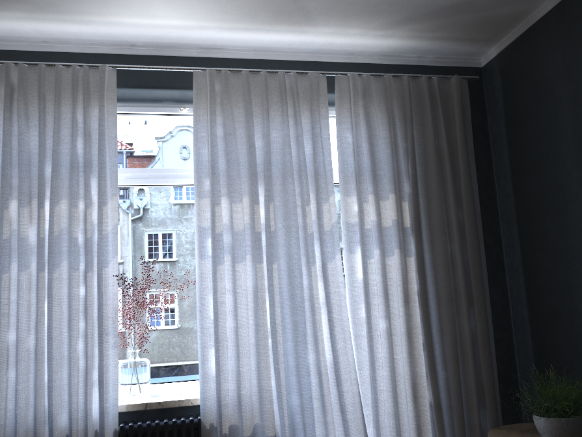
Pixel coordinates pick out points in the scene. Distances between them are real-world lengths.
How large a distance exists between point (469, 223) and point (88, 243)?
2.29m

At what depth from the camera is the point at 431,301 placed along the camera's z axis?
139 inches

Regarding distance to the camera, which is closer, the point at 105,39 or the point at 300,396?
the point at 300,396

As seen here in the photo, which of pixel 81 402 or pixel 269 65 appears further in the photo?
pixel 269 65

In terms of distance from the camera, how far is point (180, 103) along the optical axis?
12.8 feet

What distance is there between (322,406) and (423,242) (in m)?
1.16

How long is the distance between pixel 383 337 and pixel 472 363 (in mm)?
564

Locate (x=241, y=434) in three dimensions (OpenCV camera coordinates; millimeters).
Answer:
(-270, 1183, 3172)

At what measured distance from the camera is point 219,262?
330cm

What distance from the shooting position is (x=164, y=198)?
12.3 feet

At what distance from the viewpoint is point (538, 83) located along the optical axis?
11.4 feet

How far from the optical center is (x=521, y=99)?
3.66 metres

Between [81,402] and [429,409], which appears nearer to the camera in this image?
[81,402]

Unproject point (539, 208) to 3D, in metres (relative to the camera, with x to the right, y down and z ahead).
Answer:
(1.52, -0.06, 3.51)

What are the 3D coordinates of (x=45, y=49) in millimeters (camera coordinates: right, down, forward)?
(-1488, -1024, 3543)

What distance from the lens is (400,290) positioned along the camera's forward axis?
3.54 metres

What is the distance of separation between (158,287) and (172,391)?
0.64 metres

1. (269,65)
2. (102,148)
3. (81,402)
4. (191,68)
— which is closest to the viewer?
(81,402)

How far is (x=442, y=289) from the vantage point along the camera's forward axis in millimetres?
3555

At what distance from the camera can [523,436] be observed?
2.85m

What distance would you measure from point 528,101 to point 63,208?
286 centimetres

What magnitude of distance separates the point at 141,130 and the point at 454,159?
206cm

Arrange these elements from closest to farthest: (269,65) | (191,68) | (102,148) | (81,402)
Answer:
(81,402)
(102,148)
(191,68)
(269,65)
